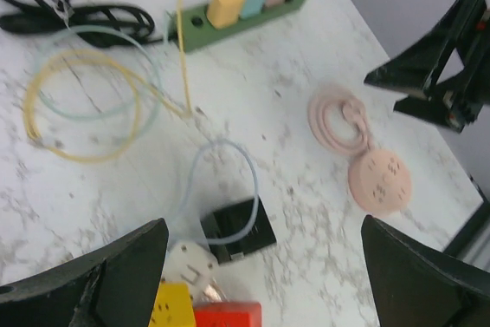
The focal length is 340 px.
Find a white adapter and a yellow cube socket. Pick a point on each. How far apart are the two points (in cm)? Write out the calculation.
White adapter: at (190, 265), depth ≈ 37.4 cm
Yellow cube socket: at (226, 5), depth ≈ 42.7 cm
Gap across the image ≈ 31.8 cm
Depth gap = 42.7 - 37.4 = 5.3 cm
Distance = sqrt(gap across the image^2 + depth gap^2) = sqrt(31.8^2 + 5.3^2) = 32.2 cm
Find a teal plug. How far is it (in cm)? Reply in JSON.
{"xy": [251, 6], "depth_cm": 47.2}
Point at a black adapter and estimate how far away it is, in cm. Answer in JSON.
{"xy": [224, 222], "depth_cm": 36.1}
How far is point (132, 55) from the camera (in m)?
0.43
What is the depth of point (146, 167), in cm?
40.2
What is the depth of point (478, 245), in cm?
60.2
